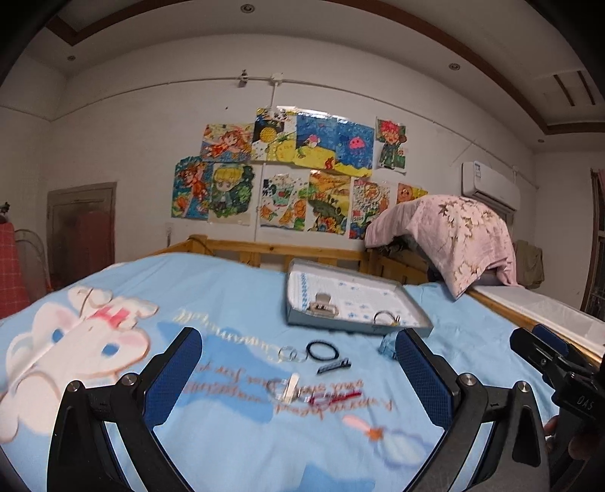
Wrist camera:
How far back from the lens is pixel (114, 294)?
0.333 m
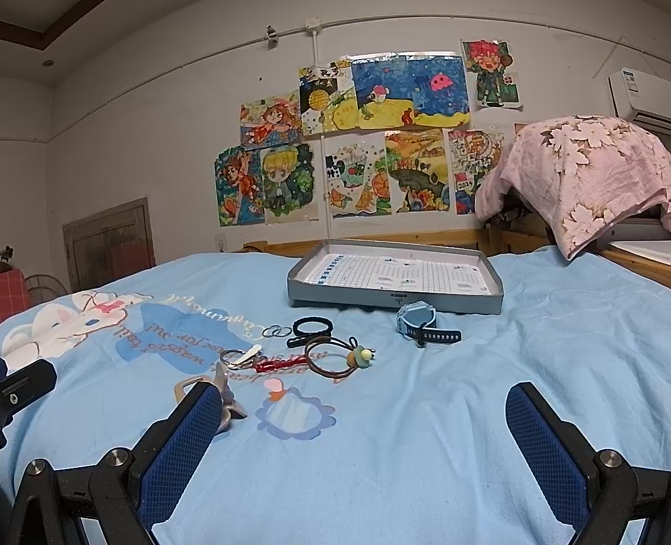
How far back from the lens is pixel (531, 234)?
0.968 m
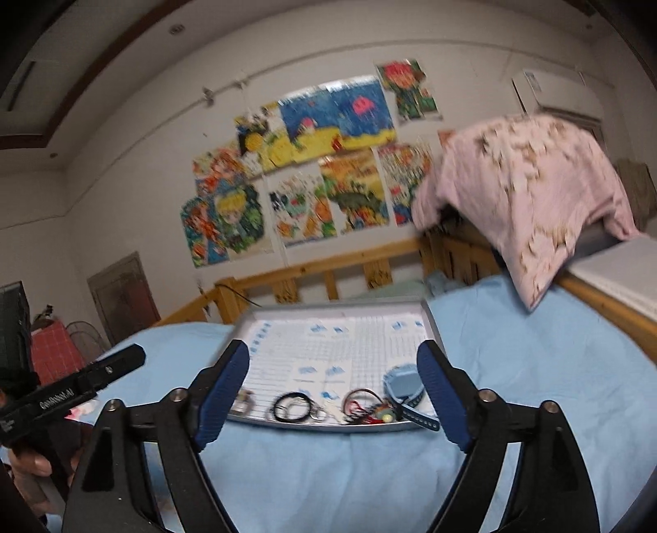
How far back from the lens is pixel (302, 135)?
1.063 m
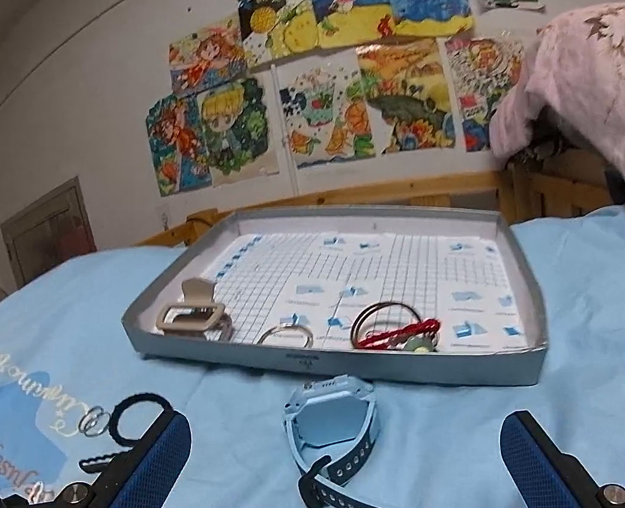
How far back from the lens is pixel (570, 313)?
0.233 m
